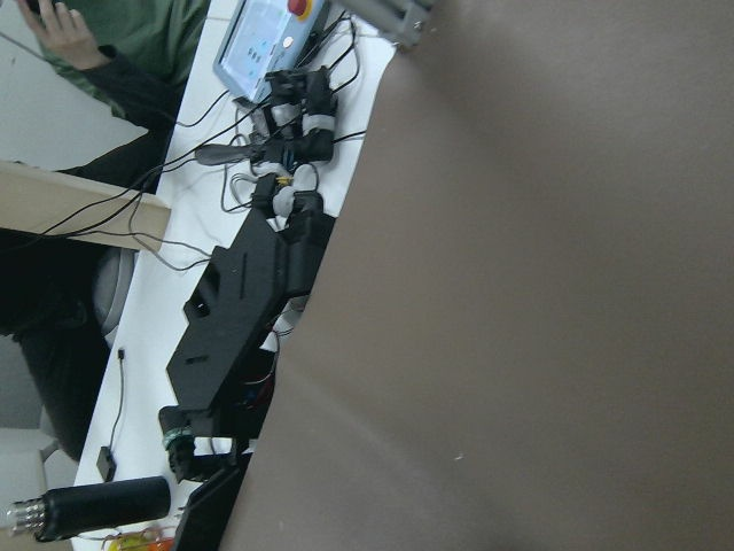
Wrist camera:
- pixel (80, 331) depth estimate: 1.277 m
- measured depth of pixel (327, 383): 0.515 m
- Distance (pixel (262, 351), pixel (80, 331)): 0.899 m
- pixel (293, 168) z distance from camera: 0.666 m
